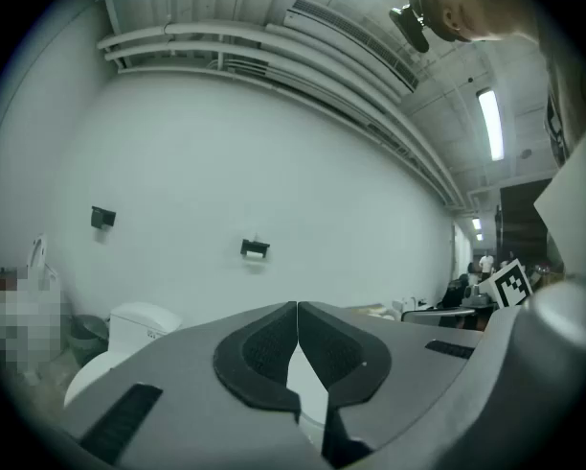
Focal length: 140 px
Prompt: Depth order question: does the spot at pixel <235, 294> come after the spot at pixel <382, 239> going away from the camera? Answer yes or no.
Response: no

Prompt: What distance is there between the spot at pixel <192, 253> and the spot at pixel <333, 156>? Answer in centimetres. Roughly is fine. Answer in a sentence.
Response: The estimated distance from the spot at pixel <333, 156> to the spot at pixel <192, 253> is 147 centimeters.

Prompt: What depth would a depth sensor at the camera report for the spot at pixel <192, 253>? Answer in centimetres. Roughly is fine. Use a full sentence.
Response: The distance between the camera and the spot at pixel <192, 253> comes out to 83 centimeters.

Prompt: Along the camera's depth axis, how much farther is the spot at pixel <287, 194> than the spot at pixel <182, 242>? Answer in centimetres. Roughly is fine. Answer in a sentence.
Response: Along the depth axis, the spot at pixel <287, 194> lies beyond the spot at pixel <182, 242> by 29 centimeters.

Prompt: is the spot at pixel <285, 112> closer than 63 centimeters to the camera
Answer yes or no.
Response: no

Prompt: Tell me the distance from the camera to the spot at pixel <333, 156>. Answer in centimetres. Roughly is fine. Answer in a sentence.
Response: As far as I can tell, the spot at pixel <333, 156> is 130 centimeters from the camera.

